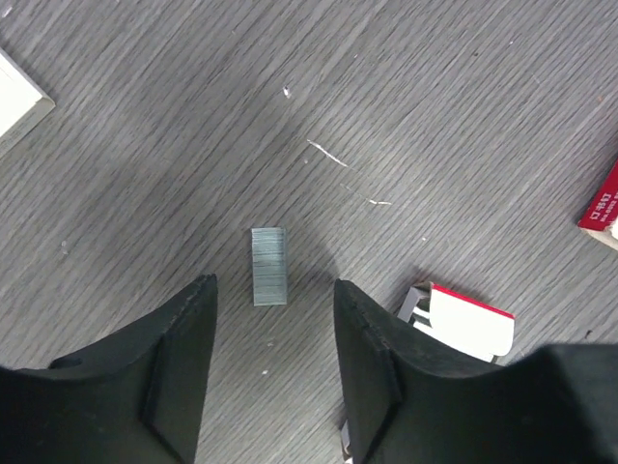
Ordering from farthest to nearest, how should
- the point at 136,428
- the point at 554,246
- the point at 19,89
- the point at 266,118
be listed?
1. the point at 554,246
2. the point at 266,118
3. the point at 19,89
4. the point at 136,428

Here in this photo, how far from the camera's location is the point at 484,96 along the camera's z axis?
0.152 metres

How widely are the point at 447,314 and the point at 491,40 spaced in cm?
9.7

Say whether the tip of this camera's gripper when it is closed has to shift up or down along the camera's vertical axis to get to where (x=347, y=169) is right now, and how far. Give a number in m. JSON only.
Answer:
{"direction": "up", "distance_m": 0.041}

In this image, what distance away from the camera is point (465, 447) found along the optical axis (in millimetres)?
52

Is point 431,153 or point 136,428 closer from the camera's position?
point 136,428

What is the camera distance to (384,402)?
0.250 feet

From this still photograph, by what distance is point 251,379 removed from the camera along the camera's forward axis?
15.9 cm

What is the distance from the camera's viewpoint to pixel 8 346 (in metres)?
0.142

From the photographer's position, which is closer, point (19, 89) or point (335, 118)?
point (19, 89)

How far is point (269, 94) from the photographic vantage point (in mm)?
140

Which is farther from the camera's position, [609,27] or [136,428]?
[609,27]

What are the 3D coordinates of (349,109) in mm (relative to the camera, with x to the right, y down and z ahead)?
(14, -42, 145)

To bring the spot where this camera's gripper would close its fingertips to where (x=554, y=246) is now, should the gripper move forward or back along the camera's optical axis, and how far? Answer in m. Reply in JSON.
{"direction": "forward", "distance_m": 0.020}

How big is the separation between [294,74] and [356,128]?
0.028 m

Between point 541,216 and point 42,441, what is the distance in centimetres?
17.2

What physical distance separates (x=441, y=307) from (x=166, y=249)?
9.9 cm

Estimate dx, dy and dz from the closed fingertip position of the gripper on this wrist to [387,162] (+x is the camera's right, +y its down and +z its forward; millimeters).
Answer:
(41, -43, 3)

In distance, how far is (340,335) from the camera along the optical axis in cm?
12.7

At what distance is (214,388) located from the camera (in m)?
0.157

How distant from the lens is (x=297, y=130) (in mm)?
144

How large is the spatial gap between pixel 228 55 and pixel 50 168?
0.070 m

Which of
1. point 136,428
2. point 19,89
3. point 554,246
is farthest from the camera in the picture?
point 554,246

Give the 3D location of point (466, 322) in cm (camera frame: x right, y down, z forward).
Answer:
(5.6, 3.2, 15.1)

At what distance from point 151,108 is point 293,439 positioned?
0.447 feet

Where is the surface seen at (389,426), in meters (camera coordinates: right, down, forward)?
(0.014, 0.034, 0.073)

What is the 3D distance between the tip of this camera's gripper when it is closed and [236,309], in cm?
1.8
